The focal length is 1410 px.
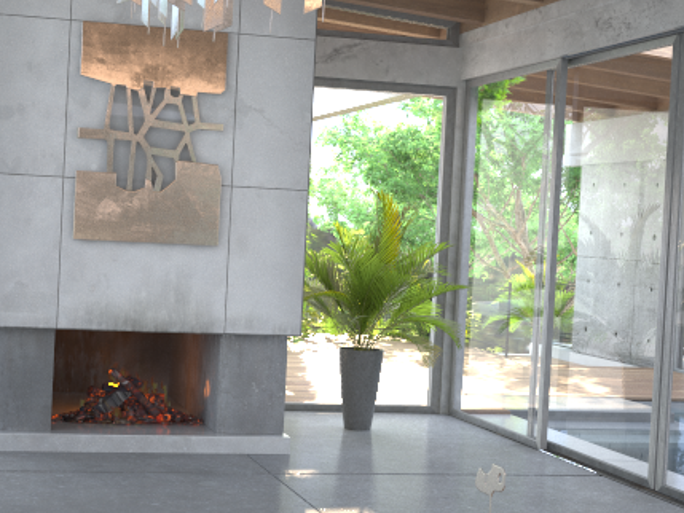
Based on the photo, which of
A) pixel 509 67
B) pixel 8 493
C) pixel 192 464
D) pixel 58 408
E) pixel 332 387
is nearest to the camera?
pixel 8 493

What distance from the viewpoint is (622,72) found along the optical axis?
362 inches

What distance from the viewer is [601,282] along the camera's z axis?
9346 mm

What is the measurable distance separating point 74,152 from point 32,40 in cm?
72

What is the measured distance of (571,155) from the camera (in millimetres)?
9865

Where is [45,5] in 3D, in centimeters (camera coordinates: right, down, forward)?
(-182, -154, 862)

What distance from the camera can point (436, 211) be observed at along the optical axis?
1165 centimetres

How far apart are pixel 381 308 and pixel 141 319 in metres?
2.11

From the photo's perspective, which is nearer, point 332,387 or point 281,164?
point 281,164

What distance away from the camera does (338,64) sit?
37.1ft

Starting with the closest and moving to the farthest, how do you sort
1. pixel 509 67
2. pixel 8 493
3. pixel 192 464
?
pixel 8 493, pixel 192 464, pixel 509 67

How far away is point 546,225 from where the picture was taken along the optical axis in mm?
10013

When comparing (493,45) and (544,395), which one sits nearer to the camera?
(544,395)

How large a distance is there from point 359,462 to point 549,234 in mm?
2206

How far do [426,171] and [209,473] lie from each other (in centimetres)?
416

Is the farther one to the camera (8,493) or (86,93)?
(86,93)

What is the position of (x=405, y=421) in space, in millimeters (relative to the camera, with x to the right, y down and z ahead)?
(495, 1289, 11062)

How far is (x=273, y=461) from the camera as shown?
883cm

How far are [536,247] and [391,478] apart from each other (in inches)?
96.8

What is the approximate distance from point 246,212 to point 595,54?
2599 millimetres

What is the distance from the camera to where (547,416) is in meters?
9.93

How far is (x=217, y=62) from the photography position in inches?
350

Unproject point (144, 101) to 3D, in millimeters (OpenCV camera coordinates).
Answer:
(-1233, -969, 8775)
